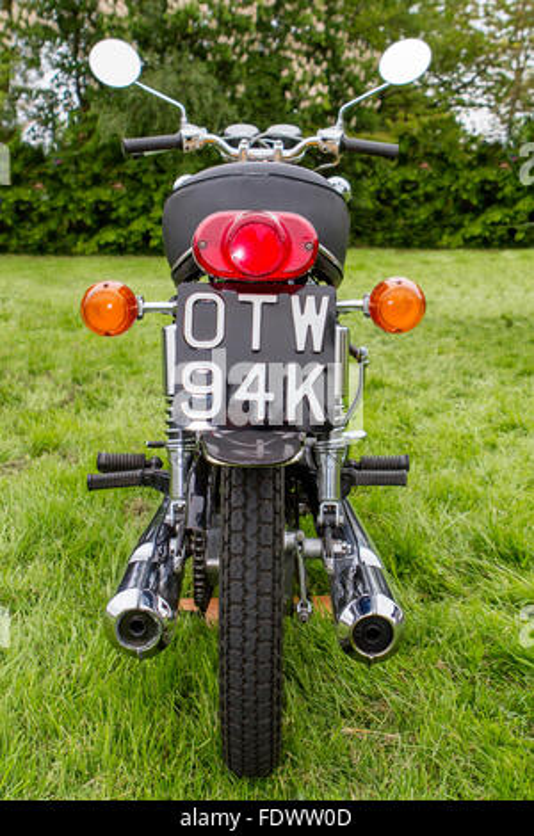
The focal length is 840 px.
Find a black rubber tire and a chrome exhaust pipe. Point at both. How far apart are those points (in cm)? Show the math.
Black rubber tire: at (251, 618), depth ≈ 129.3 cm
Chrome exhaust pipe: at (146, 594), depth ≈ 134.7 cm
Gap across the image ≈ 17.1 cm
Depth gap = 134.7 - 129.3 = 5.4 cm
Straight-line distance = √(gap across the image² + depth gap²) = √(17.1² + 5.4²) = 17.9 cm
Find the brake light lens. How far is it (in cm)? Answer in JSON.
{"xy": [255, 246], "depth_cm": 127.1}
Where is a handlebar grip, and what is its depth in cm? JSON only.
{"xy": [153, 144], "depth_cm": 177.5}
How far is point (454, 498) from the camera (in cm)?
227.8
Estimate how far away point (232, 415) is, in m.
1.322
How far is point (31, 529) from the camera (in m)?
2.054
